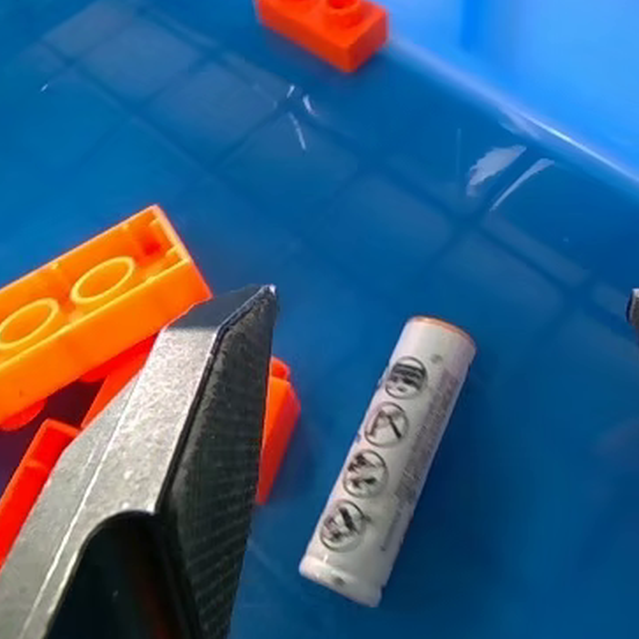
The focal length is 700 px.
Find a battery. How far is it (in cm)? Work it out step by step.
Pixel: (359, 534)
Edge pixels: (337, 589), (443, 323)
Apparent size = √((443 − 337)² + (589 − 323)²) = 286 px
Actual size ≈ 5.1 cm
Distance = focal length × actual size ÷ apparent size = 700 × 5.1 ÷ 286 = 12.5 cm
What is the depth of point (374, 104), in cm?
17.3
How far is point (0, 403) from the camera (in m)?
0.127
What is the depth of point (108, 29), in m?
0.193
